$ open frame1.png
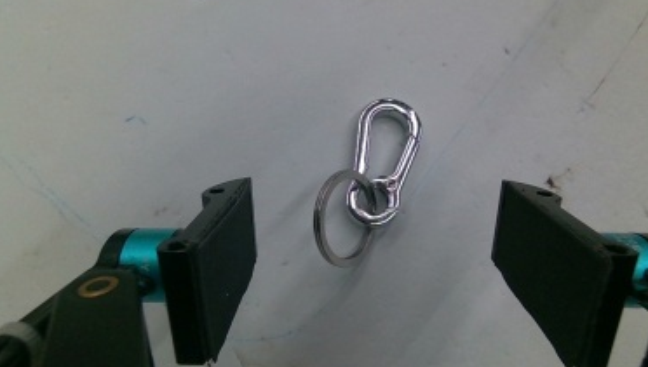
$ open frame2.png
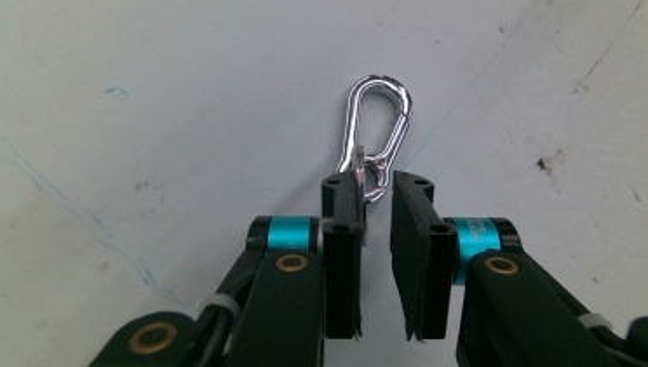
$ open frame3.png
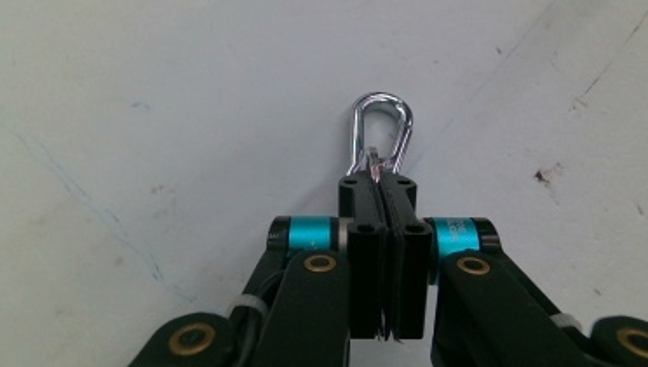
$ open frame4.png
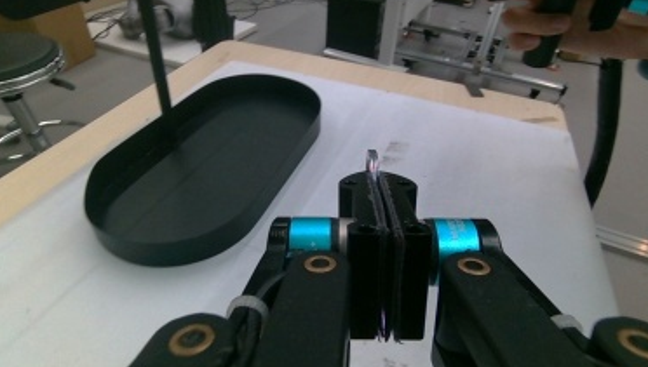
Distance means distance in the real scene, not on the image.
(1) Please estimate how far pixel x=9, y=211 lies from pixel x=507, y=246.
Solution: 462 mm
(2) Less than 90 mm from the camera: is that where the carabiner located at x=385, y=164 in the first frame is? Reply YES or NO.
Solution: NO
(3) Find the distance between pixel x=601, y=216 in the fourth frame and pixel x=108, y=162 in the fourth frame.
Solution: 1459 mm
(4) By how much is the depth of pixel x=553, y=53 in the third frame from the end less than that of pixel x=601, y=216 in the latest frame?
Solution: 1095 mm
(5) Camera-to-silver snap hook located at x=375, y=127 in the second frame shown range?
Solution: 136 mm
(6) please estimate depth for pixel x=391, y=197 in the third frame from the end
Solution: 116 mm
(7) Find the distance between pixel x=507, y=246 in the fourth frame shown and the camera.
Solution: 333 mm
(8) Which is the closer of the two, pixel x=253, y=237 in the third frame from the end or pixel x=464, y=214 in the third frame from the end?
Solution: Pixel x=253, y=237 in the third frame from the end
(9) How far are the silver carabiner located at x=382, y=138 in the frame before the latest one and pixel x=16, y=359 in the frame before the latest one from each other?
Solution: 136 mm
